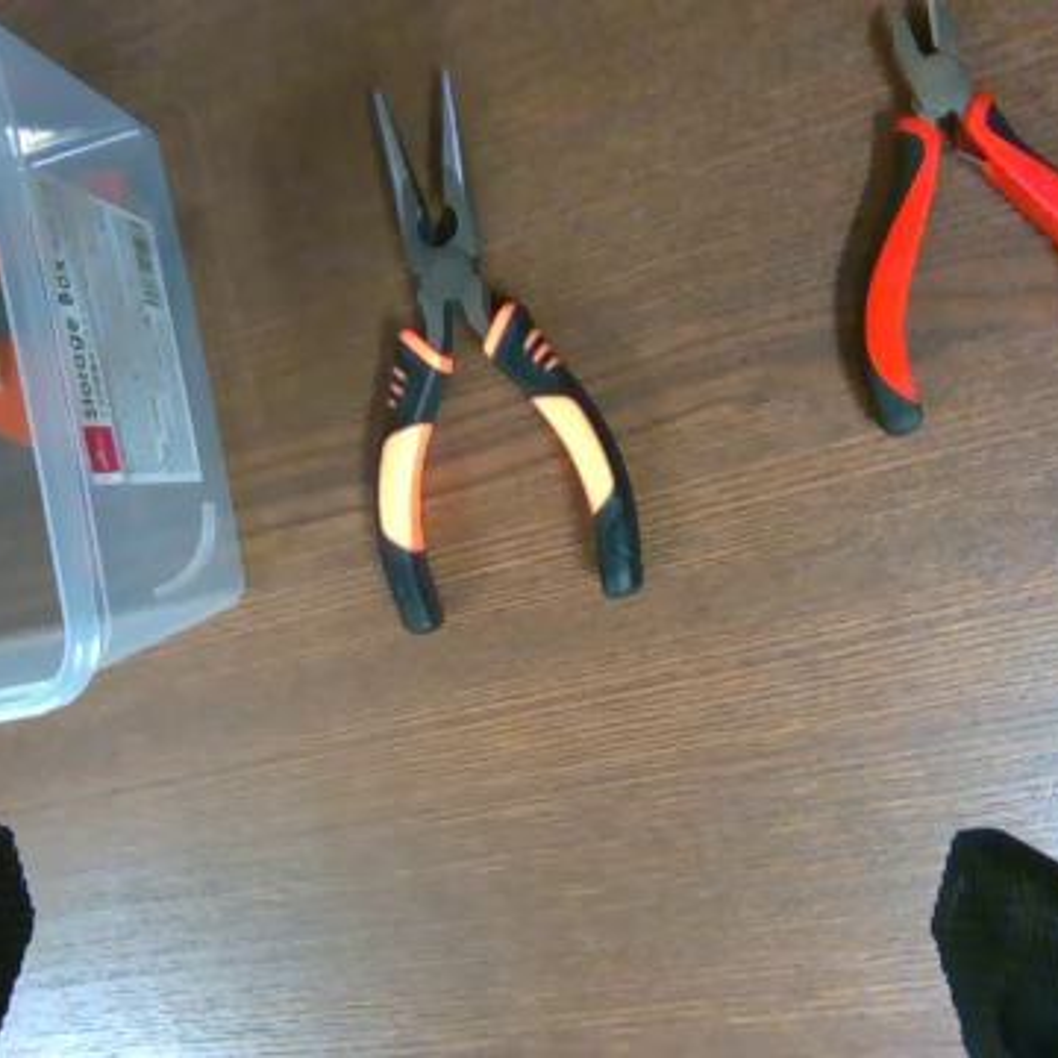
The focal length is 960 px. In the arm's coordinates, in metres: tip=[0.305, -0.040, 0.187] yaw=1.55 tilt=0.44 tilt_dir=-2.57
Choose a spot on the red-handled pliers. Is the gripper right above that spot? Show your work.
Red-handled pliers: at (1038, 189)
Spot straight below the gripper: (649, 602)
Error right in the picture ≈ 0.097 m
Error up in the picture ≈ 0.112 m
Picture right, in the arm's axes = (cos(yaw), sin(yaw)) = (cos(1.55), sin(1.55)) = (0.021, 1.000)
Picture up, in the arm's axes = (-sin(yaw), cos(yaw)) = (-1.000, 0.021)
Move = error right × picture right + error up × picture up = 0.097 × (0.021, 1.000) + 0.112 × (-1.000, 0.021) = (-0.110, 0.099) m
Target = tip + move = (0.305, -0.040) + (-0.110, 0.099) = (0.195, 0.059) m
Length of the move = √((-0.110)² + 0.099²) = 0.148 m
Lined up (within 0.02 m)? 0.148 ≥ 0.02, so no
